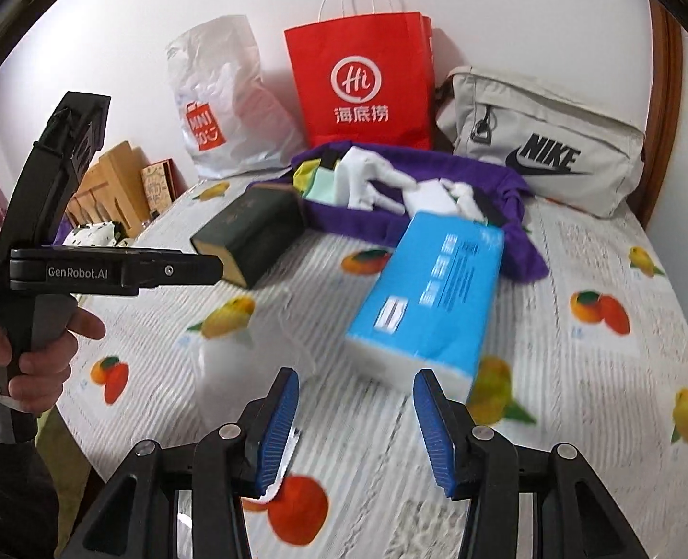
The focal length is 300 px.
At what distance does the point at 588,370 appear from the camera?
0.603ft

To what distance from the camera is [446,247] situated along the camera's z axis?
0.228 meters

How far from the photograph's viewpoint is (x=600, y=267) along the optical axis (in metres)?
0.265

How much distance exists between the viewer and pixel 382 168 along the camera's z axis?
345mm

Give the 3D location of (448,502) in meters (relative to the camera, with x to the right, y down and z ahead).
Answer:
(0.068, 0.145, 0.143)

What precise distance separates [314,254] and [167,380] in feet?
0.701

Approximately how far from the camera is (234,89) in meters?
0.403

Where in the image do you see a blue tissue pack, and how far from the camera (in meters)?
[426,296], 0.196 meters

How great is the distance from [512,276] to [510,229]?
0.050 m

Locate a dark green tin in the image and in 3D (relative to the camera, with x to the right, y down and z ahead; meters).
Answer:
[254, 233], at (-0.093, -0.049, 0.297)

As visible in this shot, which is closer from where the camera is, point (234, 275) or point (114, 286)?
point (114, 286)

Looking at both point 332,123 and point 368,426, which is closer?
point 368,426

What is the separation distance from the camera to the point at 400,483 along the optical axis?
0.160 m

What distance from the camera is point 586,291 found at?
0.242 metres

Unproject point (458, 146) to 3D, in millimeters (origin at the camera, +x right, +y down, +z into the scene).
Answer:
(184, -220, 423)

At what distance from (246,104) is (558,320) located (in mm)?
552

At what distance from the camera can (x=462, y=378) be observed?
160mm

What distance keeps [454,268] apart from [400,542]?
7.82 inches

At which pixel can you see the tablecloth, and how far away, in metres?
(565, 406), 0.169 metres

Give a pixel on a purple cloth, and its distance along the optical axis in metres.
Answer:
[350, 218], 0.334 metres

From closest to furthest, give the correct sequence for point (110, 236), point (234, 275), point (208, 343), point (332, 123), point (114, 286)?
point (114, 286) → point (208, 343) → point (234, 275) → point (332, 123) → point (110, 236)
